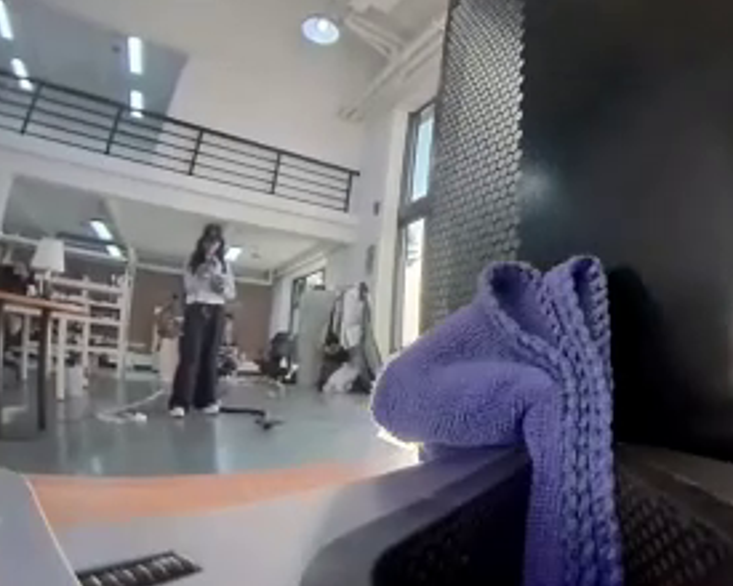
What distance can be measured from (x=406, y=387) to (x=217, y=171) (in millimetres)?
6995

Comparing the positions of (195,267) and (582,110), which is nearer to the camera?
(582,110)

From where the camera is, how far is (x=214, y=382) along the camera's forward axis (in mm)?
4108

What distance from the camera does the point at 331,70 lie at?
22.521 feet

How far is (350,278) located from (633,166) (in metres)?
7.096

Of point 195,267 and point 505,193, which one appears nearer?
point 505,193

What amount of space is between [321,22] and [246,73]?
4.930 feet

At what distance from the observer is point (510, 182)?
0.460 feet

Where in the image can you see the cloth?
(547, 491)

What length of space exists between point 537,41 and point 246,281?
9387 mm

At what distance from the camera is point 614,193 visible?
0.318ft

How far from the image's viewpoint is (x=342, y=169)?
7.333 metres

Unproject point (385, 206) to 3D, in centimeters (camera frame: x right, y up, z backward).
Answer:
(25.6, 137.7, -666.7)

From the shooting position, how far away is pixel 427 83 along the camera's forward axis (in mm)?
5976

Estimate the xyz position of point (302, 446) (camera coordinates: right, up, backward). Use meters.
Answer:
(-0.530, -1.146, -3.264)

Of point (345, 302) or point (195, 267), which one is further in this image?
point (345, 302)

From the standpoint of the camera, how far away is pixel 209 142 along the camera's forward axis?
638.4 cm

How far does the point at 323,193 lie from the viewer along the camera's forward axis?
729.1 cm
